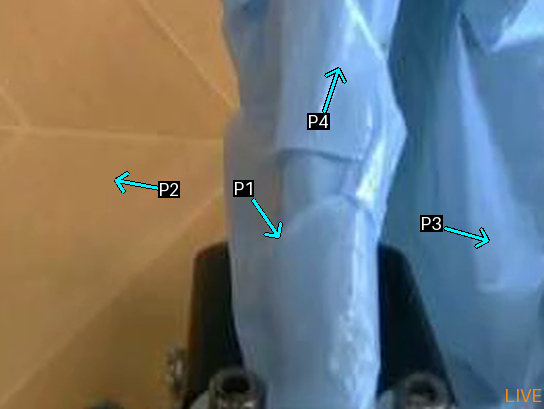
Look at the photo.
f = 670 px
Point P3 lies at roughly 163 mm from the camera.
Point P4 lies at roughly 79 mm from the camera.
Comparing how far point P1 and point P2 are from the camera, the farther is point P2.
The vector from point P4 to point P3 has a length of 96 mm.
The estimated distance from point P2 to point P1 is 473 mm.
